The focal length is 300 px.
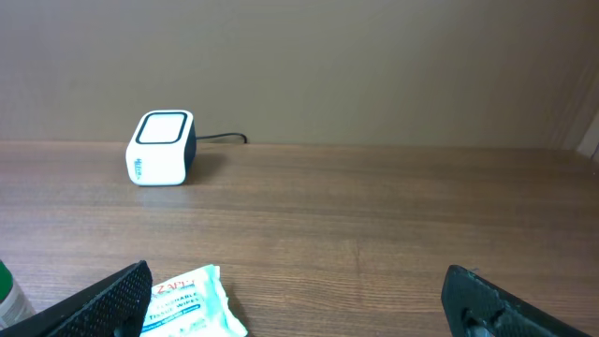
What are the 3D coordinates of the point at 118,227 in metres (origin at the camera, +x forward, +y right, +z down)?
(0.393, -0.232, 0.078)

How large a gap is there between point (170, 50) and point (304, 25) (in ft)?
0.81

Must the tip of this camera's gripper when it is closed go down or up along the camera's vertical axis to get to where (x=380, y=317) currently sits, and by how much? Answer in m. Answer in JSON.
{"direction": "down", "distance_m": 0.103}

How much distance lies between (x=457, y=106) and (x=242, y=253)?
49.1 cm

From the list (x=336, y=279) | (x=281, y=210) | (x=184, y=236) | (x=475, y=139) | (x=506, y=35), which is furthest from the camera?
(x=475, y=139)

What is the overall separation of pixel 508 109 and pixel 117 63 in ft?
2.47

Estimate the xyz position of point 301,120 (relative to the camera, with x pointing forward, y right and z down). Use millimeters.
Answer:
(610, 10, -94)

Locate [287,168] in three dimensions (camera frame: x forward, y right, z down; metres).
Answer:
(0.538, -0.016, 0.003)

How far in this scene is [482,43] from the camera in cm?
52.8

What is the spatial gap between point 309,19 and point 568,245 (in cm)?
49.2

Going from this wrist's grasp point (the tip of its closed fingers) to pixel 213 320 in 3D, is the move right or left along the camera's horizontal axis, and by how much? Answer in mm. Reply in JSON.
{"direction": "left", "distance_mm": 67}

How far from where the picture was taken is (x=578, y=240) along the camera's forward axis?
14.66 inches

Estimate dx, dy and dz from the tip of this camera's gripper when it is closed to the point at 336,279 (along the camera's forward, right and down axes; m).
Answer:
(0.223, 0.042, 0.083)

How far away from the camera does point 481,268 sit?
331mm

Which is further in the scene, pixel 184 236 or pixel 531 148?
pixel 531 148

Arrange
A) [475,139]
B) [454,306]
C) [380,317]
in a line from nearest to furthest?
[454,306] < [380,317] < [475,139]

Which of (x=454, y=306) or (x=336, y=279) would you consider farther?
(x=336, y=279)

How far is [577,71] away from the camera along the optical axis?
1.790 ft

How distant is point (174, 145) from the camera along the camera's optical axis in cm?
47.3

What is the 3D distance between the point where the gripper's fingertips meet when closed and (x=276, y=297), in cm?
22.4

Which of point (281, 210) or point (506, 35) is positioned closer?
point (281, 210)

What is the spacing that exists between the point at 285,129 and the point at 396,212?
293 millimetres

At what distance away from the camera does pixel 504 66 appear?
54.6cm

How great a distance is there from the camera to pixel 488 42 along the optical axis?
528 mm

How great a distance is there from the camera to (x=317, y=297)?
29.8 cm

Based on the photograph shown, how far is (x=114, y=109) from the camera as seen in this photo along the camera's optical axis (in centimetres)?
61.4

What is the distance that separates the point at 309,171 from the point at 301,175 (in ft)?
0.06
